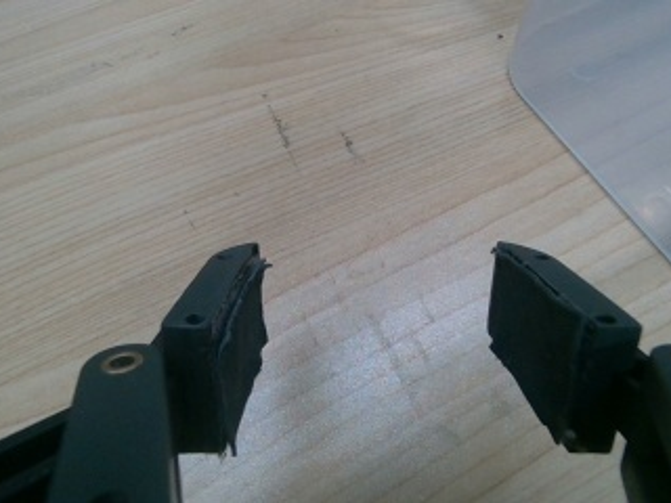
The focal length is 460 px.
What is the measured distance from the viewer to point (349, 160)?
16.5 cm

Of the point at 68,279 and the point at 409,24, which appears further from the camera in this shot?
the point at 409,24

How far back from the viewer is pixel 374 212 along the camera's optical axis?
0.155 meters

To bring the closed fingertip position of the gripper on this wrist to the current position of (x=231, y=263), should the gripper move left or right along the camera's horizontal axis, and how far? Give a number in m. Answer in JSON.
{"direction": "left", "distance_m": 0.029}

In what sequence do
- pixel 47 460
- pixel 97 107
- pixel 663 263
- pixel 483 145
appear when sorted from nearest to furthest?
pixel 47 460 < pixel 663 263 < pixel 483 145 < pixel 97 107

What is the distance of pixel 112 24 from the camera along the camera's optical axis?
20.5 centimetres

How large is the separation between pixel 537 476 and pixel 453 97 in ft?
0.429

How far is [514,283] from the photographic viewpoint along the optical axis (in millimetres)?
90

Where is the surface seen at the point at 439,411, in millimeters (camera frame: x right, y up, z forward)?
(29, -45, 128)

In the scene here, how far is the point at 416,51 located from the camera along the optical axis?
0.186m

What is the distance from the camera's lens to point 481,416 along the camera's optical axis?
126mm

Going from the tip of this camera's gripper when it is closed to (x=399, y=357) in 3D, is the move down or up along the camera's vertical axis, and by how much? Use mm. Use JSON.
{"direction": "down", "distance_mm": 25}

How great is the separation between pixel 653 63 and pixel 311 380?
17.2cm

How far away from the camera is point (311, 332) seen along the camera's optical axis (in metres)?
0.140

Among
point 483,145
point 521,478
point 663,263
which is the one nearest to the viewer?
point 521,478

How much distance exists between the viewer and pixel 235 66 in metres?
0.189

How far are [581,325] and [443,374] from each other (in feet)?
0.218

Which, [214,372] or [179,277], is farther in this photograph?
[179,277]

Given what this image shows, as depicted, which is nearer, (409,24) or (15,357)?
(15,357)

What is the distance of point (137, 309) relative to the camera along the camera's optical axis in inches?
5.77

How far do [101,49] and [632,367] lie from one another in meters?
0.226

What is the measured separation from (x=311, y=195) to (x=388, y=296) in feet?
0.149

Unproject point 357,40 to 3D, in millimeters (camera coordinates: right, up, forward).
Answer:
(9, 89, 190)

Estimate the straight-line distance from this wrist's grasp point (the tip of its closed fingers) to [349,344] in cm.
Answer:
3.3

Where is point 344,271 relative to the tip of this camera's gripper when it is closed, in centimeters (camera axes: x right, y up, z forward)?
(-0.6, 0.0, 3.5)

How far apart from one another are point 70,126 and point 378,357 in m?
0.153

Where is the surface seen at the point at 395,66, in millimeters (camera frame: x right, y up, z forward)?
(24, 75, 183)
